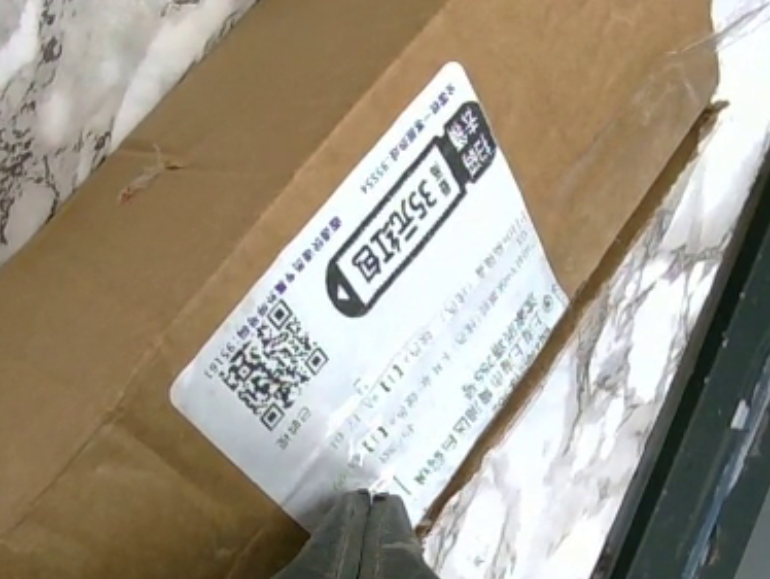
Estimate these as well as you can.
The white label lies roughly 2.9 centimeters from the fingertips.
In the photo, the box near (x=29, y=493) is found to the left of the gripper.
